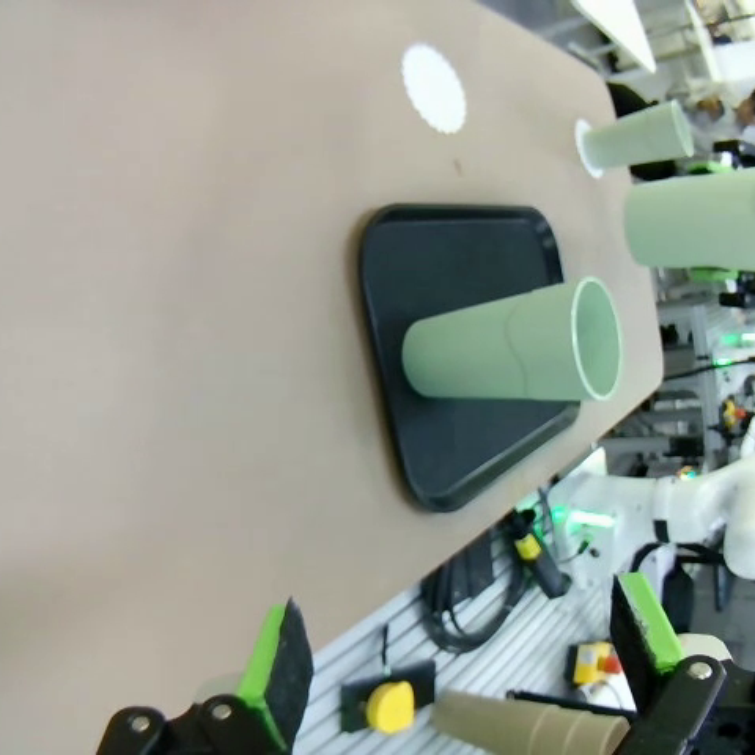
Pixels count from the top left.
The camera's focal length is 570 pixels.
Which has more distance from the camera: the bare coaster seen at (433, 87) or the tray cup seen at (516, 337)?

The bare coaster

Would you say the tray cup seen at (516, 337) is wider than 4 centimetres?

Yes

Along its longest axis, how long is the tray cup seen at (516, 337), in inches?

About 6.9 inches

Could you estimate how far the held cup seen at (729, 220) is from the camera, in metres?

About 0.352 metres

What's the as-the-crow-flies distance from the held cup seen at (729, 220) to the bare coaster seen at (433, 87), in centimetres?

About 32.6 centimetres

